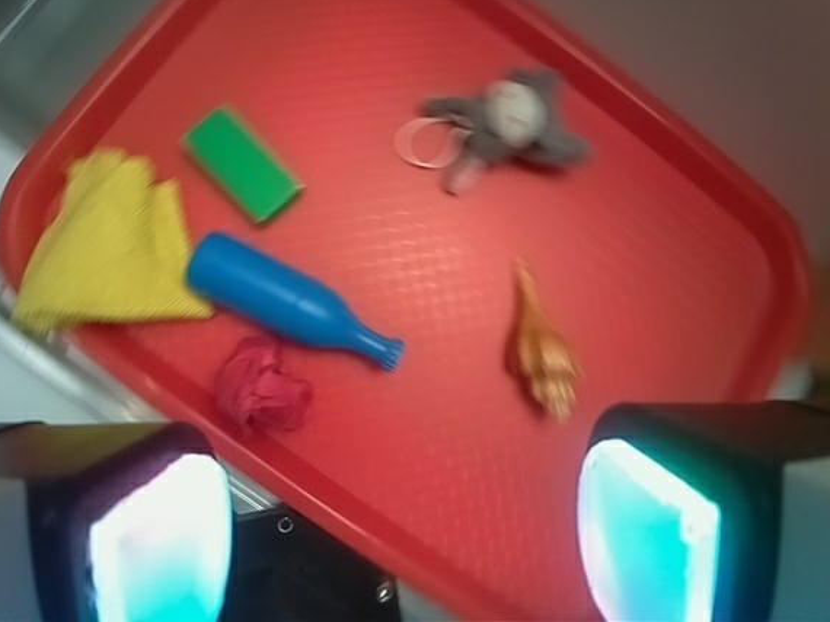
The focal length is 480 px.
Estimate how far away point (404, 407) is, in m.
0.282
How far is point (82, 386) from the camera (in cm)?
27.1
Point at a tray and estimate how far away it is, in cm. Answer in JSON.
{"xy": [645, 214], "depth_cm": 31.7}
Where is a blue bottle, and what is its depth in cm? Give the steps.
Pixel: (283, 299)
Edge pixels: (192, 254), (401, 358)
Size in pixels = √((401 − 192)² + (358 − 254)²) = 233 px
Real size ≈ 12.7 cm
Depth = focal length × real size ÷ size in pixels = 480 × 12.7 ÷ 233 = 26.2 cm
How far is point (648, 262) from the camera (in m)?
0.314
